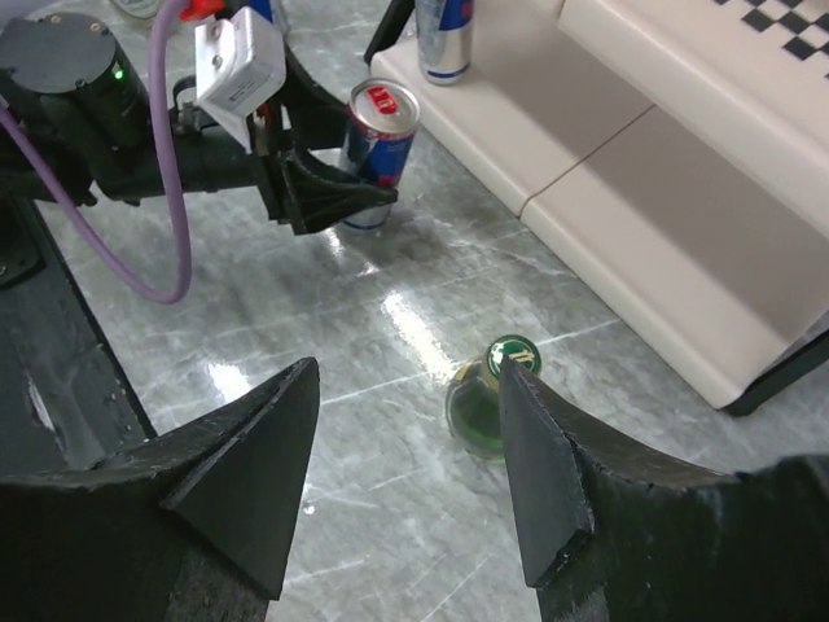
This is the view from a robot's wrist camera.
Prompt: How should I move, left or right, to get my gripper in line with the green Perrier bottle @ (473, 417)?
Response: Right, as far as I can tell.

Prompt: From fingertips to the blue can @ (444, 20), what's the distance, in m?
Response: About 0.392 m straight-line.

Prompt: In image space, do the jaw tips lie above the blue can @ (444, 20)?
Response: No.

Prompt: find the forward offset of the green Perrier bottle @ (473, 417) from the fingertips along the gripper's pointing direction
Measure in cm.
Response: About 6.3 cm.

